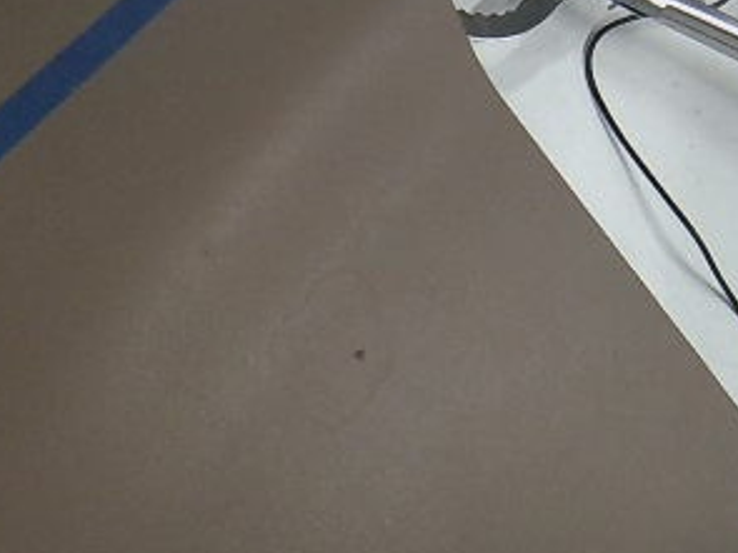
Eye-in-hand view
is the surface at (621,489) closer than 30 inches to the camera
Yes or no?
Answer:
yes
What's the depth of the surface at (196,529) in this frame?
Answer:
12.7 inches.
Relative to the camera, is the surface at (611,429) nearer than the surface at (91,46)? Yes or no?
Answer:
no
Compute the depth of the surface at (439,384) in camera coordinates.
Answer:
That's 15.1 inches.
Give me the range from the camera to the surface at (516,541).
Answer:
Looks like 15.3 inches.
